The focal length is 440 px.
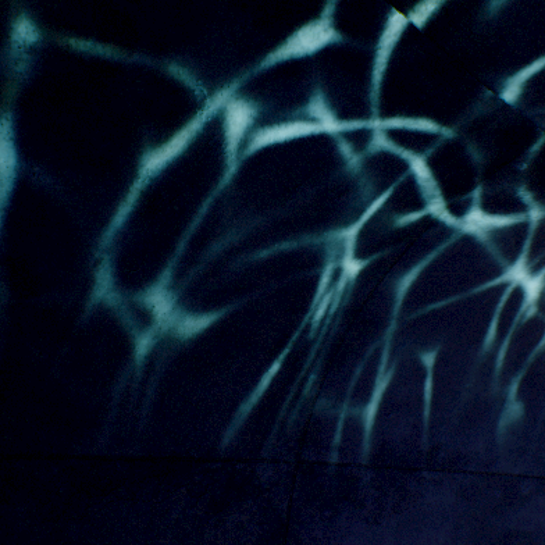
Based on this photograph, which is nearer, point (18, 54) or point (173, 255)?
point (18, 54)

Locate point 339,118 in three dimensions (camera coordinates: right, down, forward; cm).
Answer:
(28, -64, 183)

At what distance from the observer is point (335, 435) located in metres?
2.94

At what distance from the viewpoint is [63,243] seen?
1821mm

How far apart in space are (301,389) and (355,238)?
40.7 inches

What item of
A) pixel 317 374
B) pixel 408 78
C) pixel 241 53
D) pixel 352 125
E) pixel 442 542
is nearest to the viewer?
pixel 241 53

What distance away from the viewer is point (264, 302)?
2.42 metres

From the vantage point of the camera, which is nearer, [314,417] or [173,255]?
[173,255]

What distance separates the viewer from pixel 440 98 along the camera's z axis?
1.80m

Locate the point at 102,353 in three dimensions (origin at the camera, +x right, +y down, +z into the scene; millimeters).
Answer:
(-812, 386, 2120)

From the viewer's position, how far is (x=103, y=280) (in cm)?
199

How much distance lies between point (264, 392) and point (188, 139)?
1.56 metres

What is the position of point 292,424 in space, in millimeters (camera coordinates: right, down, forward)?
(126, 954, 2812)

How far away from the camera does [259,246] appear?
2.21 metres

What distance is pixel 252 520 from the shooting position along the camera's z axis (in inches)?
105

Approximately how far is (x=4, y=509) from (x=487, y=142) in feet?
8.92

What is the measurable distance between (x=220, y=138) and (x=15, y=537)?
1.97 metres

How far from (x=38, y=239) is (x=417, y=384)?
2484mm

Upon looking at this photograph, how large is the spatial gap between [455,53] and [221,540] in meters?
2.66

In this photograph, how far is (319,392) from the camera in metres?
2.87

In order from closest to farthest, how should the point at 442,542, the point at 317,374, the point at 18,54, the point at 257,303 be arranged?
the point at 18,54 < the point at 257,303 < the point at 317,374 < the point at 442,542

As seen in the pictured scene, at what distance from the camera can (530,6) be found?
4.30ft

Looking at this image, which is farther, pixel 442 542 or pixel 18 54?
pixel 442 542
